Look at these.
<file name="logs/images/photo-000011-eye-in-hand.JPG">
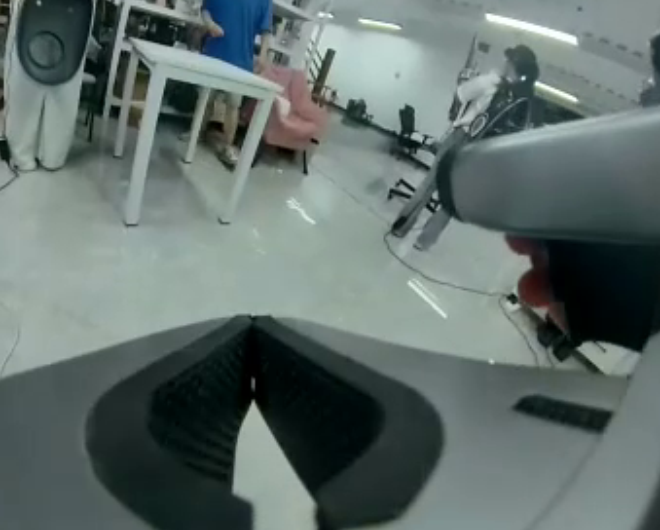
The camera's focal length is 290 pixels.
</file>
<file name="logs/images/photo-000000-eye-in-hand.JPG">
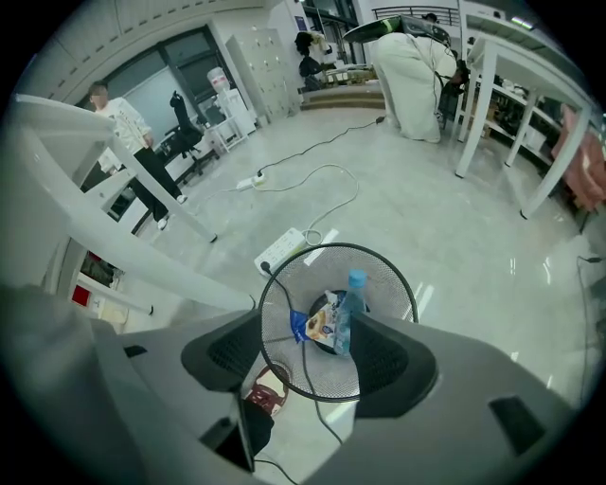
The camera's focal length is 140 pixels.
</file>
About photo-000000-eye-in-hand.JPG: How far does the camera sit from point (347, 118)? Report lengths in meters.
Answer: ~1.35 m
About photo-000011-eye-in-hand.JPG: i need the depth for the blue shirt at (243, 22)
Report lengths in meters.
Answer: ~1.50 m
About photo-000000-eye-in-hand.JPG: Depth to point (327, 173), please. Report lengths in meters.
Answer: ~0.80 m
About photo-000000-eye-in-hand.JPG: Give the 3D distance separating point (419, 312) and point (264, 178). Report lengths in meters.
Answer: ~1.10 m
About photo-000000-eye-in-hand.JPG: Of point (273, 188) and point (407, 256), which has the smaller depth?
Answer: point (407, 256)
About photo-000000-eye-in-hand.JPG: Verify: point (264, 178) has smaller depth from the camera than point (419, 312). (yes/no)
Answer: no
